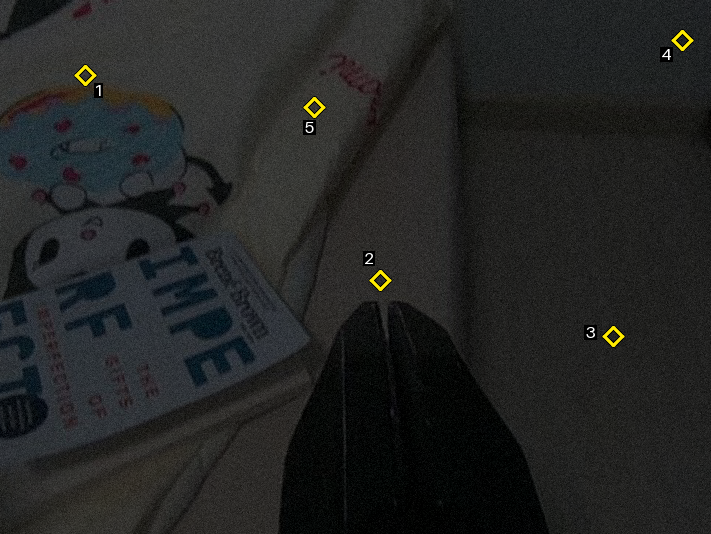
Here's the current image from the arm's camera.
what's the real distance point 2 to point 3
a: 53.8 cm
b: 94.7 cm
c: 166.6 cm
a
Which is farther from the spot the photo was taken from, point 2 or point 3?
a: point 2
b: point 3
b
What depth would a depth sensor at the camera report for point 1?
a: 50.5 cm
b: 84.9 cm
a
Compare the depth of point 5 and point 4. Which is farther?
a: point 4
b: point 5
a
